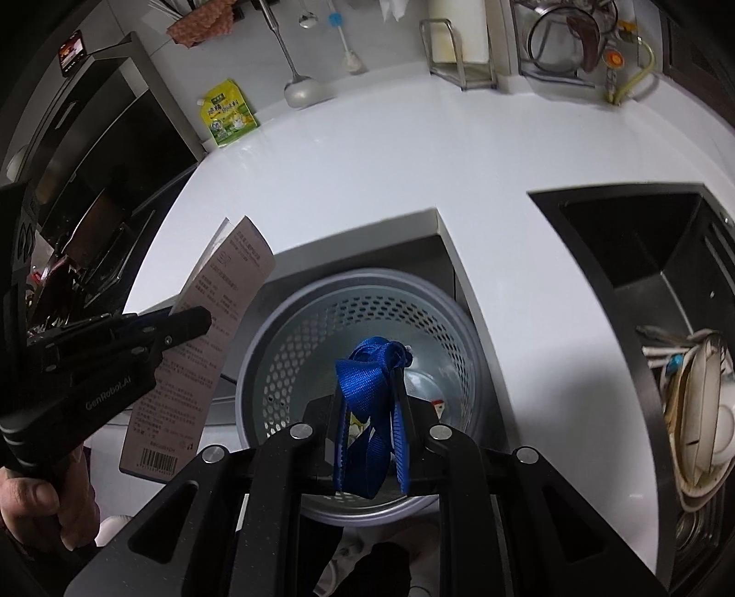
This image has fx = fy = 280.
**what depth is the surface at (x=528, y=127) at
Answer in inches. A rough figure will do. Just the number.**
12

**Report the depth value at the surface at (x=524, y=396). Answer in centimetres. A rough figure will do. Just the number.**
15

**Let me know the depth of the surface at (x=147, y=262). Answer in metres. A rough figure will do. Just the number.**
0.38

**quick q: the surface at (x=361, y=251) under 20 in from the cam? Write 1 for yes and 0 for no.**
1

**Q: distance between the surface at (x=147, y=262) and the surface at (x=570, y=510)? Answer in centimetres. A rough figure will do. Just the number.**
58

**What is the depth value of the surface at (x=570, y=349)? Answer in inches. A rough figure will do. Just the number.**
6

